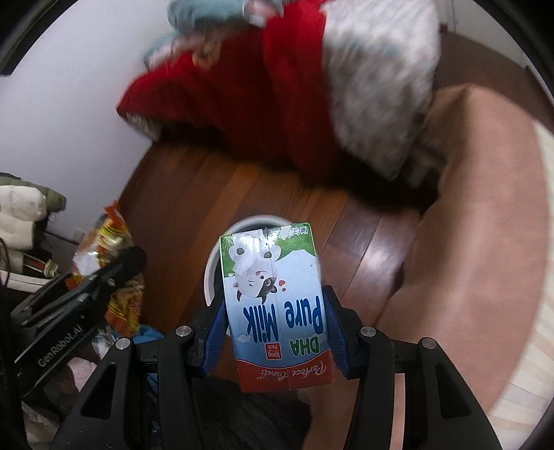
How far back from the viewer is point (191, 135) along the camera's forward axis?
1.159 meters

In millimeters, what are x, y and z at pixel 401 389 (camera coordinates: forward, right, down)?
(121, 107, 130)

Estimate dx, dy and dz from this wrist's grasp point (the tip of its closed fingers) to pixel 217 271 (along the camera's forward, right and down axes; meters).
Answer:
(0.335, -0.128, 0.045)

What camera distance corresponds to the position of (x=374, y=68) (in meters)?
0.259

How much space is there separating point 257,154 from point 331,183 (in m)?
0.364

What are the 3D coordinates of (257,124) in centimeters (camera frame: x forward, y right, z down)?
(58.5, -5.1, -33.5)

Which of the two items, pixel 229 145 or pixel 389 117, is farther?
pixel 229 145

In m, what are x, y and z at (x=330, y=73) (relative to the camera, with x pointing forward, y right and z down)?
(0.328, 0.111, -0.324)

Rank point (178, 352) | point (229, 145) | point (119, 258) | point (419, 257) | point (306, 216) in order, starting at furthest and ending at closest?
point (229, 145) → point (306, 216) → point (419, 257) → point (119, 258) → point (178, 352)

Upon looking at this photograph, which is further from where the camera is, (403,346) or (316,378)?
(316,378)

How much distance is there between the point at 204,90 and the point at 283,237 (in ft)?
2.208

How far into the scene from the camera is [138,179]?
1.283m

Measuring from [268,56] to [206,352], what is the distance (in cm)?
50.0

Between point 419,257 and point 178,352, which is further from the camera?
point 419,257

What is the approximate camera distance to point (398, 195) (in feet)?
1.942

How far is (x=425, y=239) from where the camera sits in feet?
0.883

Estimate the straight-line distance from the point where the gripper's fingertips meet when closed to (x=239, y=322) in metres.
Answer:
0.037

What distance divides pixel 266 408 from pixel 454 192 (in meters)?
0.425

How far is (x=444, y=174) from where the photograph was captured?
0.303 m

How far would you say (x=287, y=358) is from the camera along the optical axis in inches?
3.59

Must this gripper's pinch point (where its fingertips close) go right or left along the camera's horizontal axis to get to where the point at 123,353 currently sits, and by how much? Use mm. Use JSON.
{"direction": "left", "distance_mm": 56}

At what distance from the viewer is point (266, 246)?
0.355 feet

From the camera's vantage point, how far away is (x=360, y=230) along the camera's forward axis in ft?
2.014

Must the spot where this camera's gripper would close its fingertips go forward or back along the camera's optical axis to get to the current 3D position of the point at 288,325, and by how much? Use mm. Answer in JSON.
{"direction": "back", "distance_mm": 33}

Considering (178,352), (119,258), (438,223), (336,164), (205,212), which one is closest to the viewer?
(178,352)

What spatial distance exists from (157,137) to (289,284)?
5.107ft

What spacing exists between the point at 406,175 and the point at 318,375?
57.9cm
